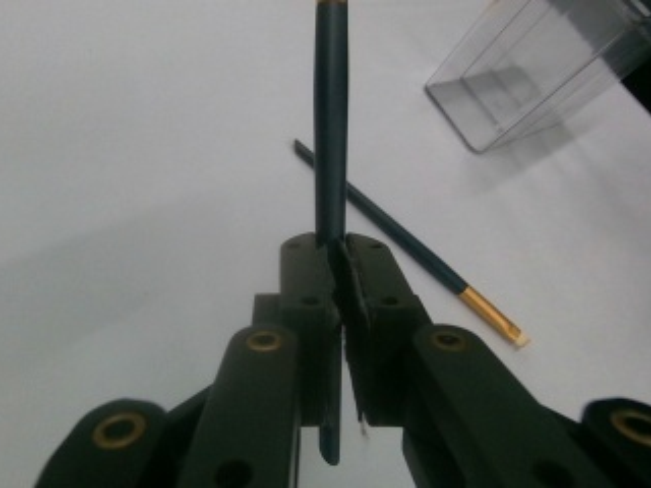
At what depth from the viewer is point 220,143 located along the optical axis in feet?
0.653

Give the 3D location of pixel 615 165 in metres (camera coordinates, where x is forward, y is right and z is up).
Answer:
(0.358, 0.222, 0.061)

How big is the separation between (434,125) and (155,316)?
205 millimetres

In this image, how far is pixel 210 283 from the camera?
0.166m

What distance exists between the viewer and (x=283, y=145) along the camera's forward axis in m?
0.216

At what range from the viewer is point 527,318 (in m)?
0.236

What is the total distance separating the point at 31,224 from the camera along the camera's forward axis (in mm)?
146

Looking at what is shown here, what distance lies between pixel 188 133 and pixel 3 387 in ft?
0.398

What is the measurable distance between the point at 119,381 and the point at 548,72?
0.248 m

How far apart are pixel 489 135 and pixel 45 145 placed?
0.778 ft

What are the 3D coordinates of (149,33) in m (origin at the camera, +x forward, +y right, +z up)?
(0.210, -0.087, 0.104)

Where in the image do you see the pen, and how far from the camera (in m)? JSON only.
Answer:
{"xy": [330, 123], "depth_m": 0.087}

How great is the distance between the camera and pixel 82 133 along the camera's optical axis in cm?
17.0

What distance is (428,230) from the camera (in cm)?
23.3

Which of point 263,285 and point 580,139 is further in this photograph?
point 580,139

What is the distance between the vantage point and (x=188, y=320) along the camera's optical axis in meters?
0.156

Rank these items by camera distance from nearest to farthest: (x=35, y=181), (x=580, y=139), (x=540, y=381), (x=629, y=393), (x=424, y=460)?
1. (x=424, y=460)
2. (x=35, y=181)
3. (x=540, y=381)
4. (x=629, y=393)
5. (x=580, y=139)

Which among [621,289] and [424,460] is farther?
[621,289]
